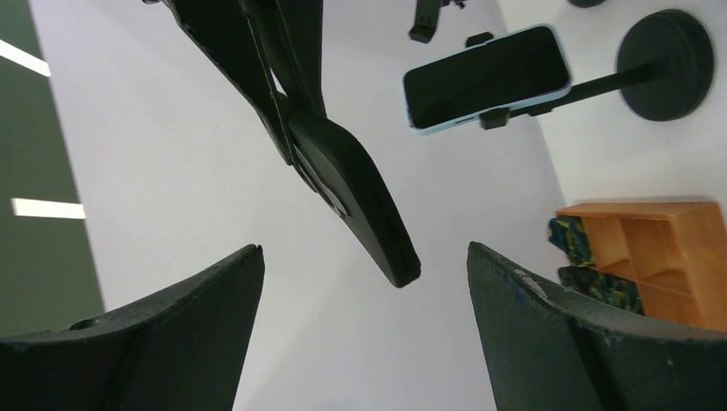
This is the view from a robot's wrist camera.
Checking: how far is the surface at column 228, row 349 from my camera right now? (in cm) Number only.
11.1
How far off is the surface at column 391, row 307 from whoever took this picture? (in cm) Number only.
70.4
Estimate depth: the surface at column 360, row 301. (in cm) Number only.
70.6
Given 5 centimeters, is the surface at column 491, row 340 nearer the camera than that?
No
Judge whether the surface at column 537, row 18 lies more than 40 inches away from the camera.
No
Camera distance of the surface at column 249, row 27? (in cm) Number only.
12.8
